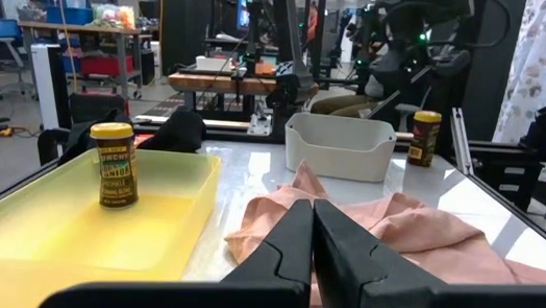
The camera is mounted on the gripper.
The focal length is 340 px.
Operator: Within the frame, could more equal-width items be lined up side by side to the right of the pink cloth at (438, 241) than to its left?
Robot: no
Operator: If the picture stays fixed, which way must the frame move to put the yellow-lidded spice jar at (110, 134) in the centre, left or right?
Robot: left
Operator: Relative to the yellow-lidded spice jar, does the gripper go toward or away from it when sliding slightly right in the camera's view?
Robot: away from
